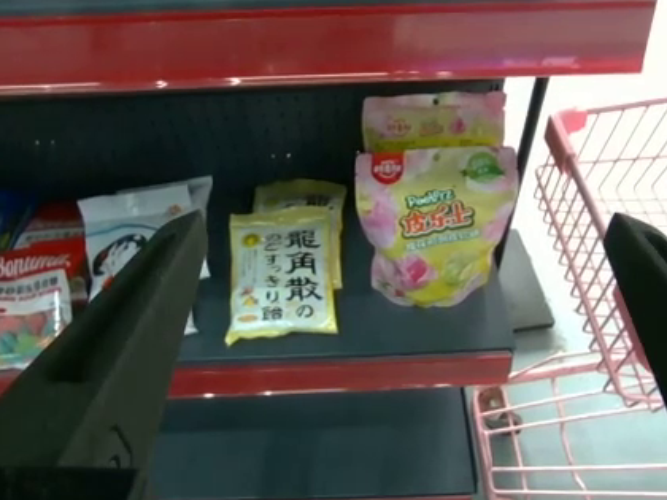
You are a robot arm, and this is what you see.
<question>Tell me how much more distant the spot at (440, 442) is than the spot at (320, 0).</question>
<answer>658 millimeters</answer>
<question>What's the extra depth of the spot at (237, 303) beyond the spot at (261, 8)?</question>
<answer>356 millimeters</answer>
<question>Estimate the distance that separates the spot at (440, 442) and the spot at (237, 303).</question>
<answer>515 millimeters</answer>
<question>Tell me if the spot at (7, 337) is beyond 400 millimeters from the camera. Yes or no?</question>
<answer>yes</answer>
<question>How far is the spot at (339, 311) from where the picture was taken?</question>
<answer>639 millimeters</answer>
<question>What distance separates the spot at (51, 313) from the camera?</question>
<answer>630 millimeters</answer>
